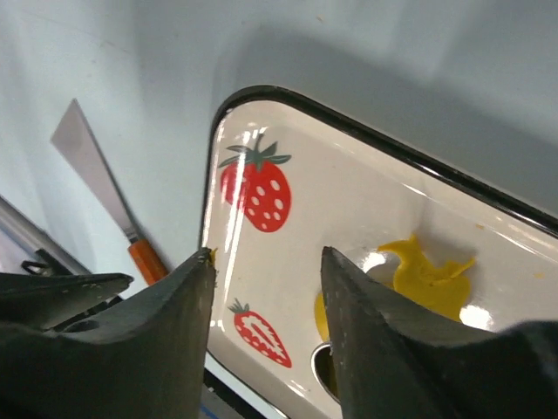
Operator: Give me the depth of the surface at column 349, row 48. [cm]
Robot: 16 centimeters
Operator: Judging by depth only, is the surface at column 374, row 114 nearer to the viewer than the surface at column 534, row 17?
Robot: no
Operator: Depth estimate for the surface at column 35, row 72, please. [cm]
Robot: 31 centimeters
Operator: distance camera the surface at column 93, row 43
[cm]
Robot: 25 centimeters
